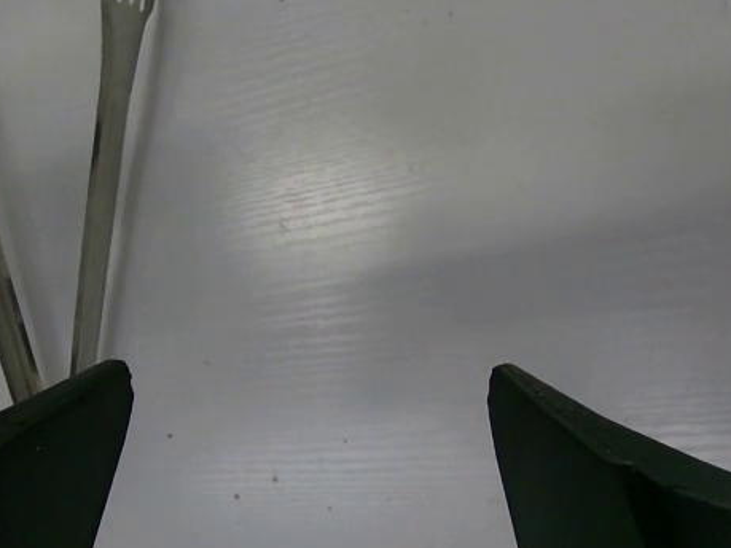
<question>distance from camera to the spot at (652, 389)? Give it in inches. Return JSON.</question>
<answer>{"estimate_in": 9.7}</answer>
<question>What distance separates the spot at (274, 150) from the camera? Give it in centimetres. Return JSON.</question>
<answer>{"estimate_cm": 26.2}</answer>
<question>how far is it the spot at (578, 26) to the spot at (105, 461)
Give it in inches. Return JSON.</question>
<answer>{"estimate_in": 8.4}</answer>
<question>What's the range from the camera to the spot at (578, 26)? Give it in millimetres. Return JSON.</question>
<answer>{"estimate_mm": 234}</answer>
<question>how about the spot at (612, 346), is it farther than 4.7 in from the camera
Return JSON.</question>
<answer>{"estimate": true}</answer>
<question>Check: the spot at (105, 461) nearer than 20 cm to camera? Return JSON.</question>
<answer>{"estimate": true}</answer>
